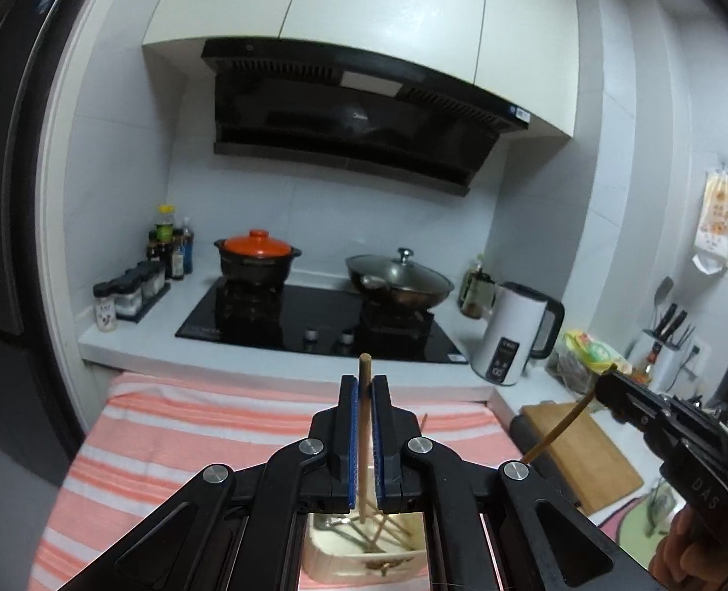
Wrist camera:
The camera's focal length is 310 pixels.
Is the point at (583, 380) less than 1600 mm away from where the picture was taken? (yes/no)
Yes
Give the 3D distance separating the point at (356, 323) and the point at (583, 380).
693 mm
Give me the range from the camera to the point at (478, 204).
1145 mm
